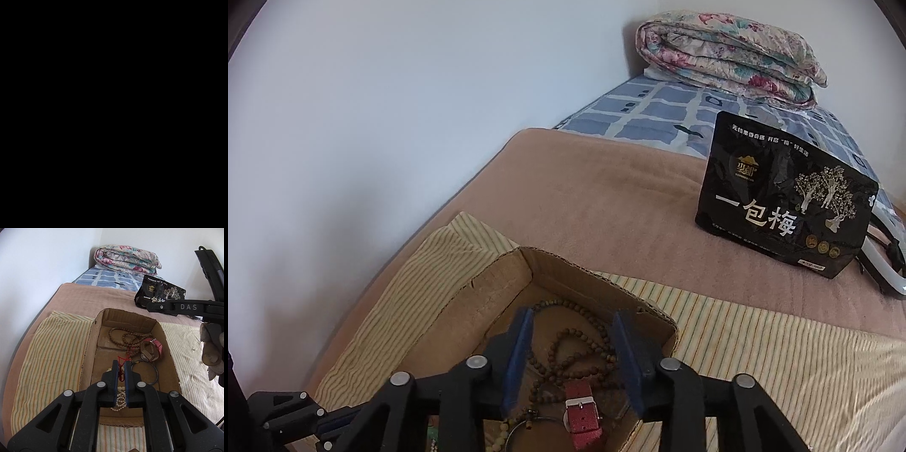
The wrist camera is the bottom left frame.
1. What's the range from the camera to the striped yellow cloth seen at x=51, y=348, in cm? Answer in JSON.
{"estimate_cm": 23.4}
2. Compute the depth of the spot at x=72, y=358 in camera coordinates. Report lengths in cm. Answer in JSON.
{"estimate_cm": 23.1}
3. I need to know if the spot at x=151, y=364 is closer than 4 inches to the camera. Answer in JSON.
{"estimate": false}
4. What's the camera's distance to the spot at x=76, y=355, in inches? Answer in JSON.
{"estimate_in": 9.3}
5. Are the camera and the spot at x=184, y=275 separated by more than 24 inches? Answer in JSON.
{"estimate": true}
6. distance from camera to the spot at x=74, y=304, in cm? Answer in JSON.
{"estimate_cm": 38.1}
